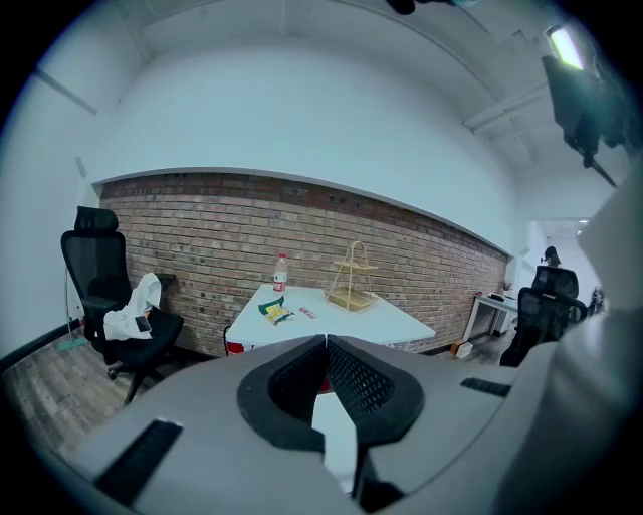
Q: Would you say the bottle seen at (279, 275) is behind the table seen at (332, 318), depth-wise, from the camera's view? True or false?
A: true
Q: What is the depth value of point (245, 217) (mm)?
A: approx. 861 millimetres
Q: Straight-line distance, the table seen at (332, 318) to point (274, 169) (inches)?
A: approx. 32.0 inches
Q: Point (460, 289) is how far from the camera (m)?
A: approx. 1.339 metres
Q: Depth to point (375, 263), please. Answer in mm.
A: approx. 1070 millimetres
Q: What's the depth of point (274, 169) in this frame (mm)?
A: approx. 748 millimetres
